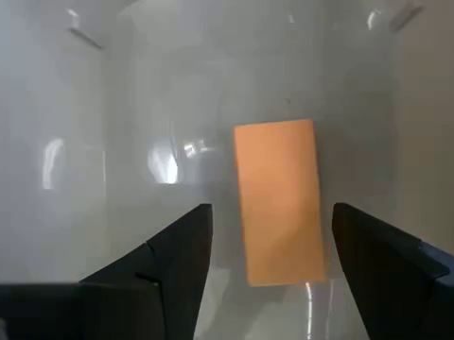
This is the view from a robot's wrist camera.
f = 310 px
Operator: Give me the fingertip distance to the orange bar block. [cm] Number only.
Robot: 0.9
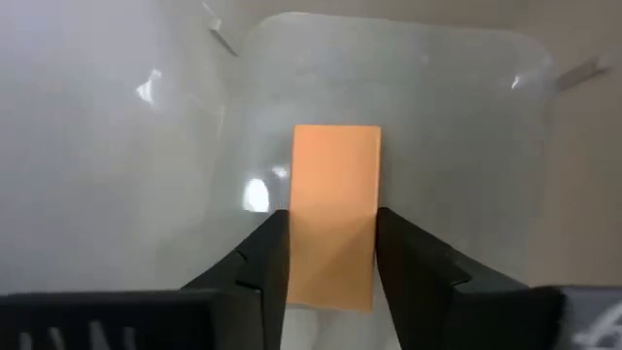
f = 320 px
Operator: Give me the fingertip distance to the tan block at 334,210. [cm] Number only.
Robot: 1.2
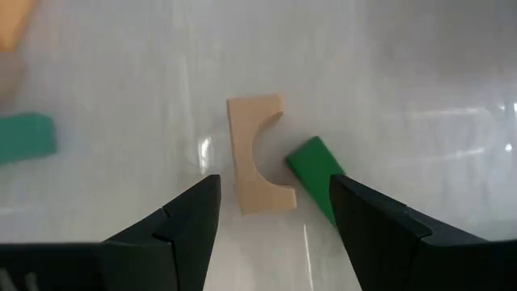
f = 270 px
Operator: Give me the fingertip distance to the green block at 317,171. [cm] Number only.
Robot: 5.4
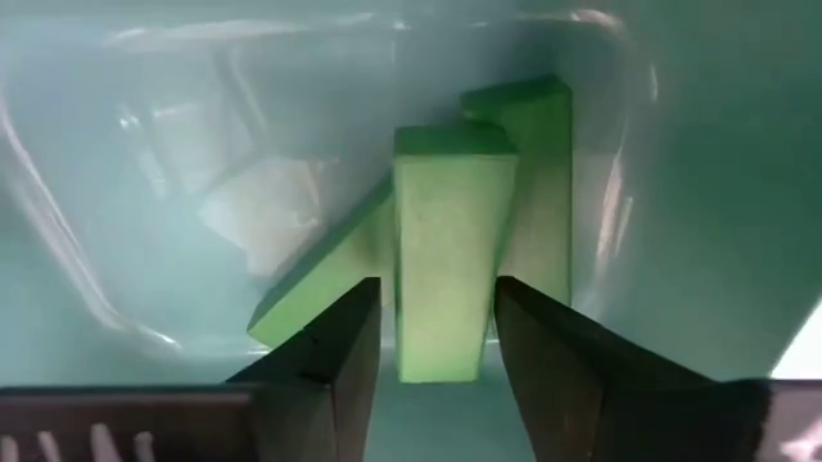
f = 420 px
Operator: Give me the fingertip distance to the green block at 442,257. [cm] Number only.
Robot: 1.6
